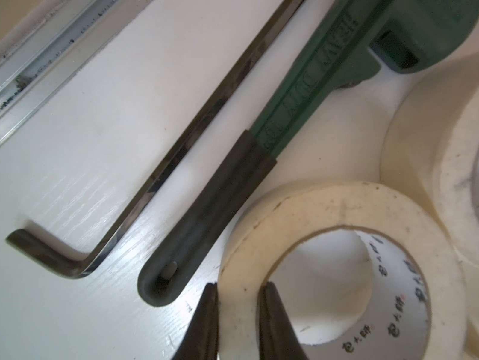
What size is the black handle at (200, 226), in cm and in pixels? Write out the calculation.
Actual span ≈ 10.4 cm
Edges: (145, 301), (261, 145)
Span in the image = √((261 - 145)² + (301 - 145)²) = 194 px
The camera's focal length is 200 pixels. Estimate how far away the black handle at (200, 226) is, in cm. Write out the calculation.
Depth = focal length · actual span / span in the image = 200 · 10.4 / 194 = 10.7 cm
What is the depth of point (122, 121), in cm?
10.8
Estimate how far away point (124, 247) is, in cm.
12.1
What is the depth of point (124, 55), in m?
0.10
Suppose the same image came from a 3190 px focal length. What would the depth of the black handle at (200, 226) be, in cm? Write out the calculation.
Depth = focal length · actual span / span in the image = 3190 · 10.4 / 194 = 171.0 cm
